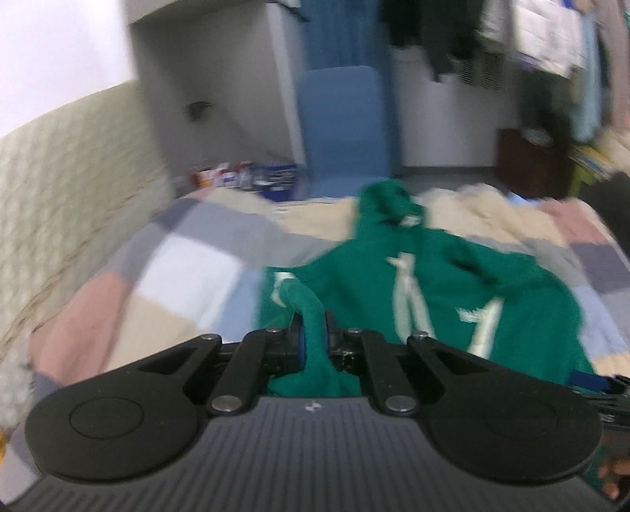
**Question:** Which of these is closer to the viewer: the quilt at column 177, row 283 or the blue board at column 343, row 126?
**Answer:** quilt

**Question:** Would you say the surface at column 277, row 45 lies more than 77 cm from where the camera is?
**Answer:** Yes.

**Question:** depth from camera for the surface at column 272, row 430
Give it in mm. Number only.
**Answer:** 51

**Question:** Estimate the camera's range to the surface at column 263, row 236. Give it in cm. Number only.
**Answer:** 70.3

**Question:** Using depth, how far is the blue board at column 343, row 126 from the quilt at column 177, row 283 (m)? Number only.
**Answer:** 1.043

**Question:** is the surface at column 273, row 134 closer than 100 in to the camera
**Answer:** Yes.

